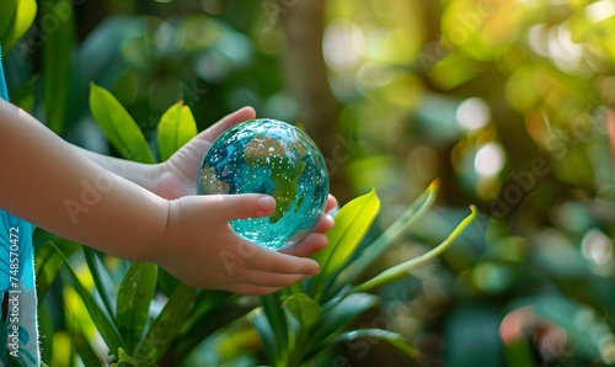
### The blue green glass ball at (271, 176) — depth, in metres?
0.662

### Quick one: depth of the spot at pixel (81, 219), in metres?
0.620

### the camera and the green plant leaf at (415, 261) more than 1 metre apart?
No

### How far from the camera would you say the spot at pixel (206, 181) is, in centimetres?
68.0

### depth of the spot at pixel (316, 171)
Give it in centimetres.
68.2

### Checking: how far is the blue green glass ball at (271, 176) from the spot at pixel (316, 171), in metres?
0.037

